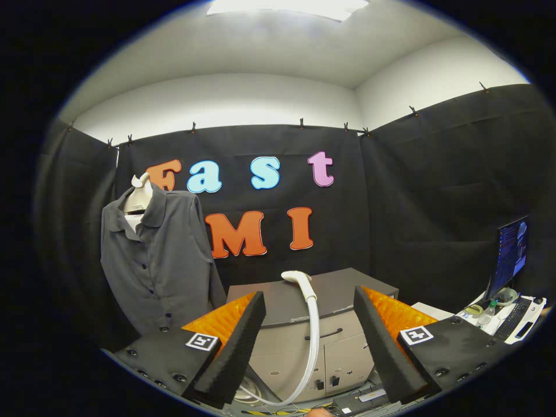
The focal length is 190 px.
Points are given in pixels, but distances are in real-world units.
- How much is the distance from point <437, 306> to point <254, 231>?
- approx 57.4 inches
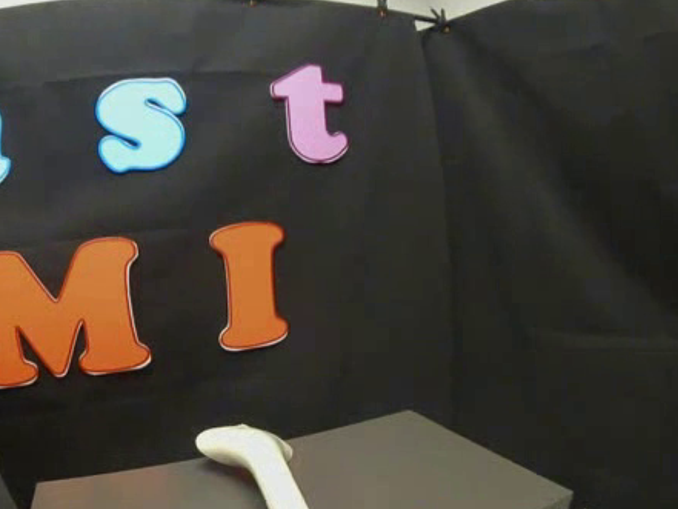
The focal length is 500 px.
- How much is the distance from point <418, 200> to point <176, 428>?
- approx 38.8 inches
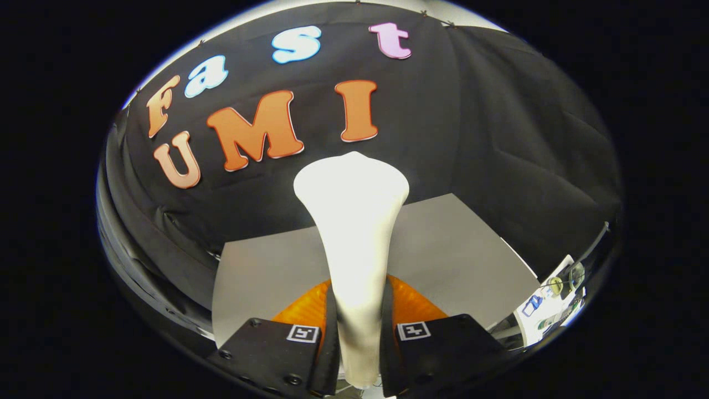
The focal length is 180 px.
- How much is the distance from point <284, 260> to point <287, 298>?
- approx 3.5 inches
